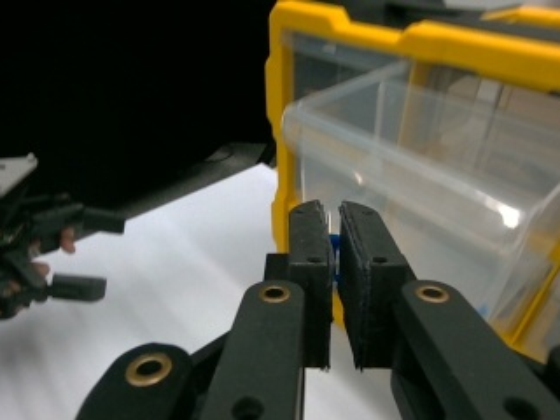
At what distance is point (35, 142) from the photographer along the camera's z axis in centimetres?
128.8

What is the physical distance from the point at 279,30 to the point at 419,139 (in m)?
0.159

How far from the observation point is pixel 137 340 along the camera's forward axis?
41.8cm

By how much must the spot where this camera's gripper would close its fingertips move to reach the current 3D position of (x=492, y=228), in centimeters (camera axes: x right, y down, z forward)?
(5.6, 0.0, 1.0)

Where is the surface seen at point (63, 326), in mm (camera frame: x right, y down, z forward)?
(-241, 130, 435)

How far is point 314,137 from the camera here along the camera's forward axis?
0.581ft

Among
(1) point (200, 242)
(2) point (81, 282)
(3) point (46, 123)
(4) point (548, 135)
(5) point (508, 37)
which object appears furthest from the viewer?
(3) point (46, 123)

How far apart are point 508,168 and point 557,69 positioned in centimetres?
5.2

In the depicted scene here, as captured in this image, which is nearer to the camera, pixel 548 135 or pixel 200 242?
pixel 548 135

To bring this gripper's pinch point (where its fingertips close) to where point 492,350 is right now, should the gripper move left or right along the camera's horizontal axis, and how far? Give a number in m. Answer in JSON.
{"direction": "right", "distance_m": 0.017}

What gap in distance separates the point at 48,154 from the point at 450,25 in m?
1.418

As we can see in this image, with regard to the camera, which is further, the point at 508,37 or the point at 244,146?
the point at 244,146

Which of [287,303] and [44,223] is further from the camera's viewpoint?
[44,223]

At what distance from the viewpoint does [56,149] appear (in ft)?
4.383

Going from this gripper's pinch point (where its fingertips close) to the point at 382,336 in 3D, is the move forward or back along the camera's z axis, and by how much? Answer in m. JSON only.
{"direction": "back", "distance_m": 0.033}

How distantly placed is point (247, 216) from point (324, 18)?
0.365 metres

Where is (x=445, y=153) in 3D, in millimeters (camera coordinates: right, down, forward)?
(94, -32, 211)

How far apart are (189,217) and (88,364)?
0.825 feet

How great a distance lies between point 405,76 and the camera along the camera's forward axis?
236 mm

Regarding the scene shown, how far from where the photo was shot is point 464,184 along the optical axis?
0.416 ft

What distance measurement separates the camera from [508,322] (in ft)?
0.857

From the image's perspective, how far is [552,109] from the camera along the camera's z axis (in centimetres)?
19.8

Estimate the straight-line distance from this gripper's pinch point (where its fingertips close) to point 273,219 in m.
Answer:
0.327

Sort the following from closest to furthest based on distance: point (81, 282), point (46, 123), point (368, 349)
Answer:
point (368, 349)
point (81, 282)
point (46, 123)

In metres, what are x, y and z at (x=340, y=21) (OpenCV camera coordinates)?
(0.043, -0.133, 0.267)

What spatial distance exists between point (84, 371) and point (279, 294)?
0.402m

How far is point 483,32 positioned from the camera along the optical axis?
213 mm
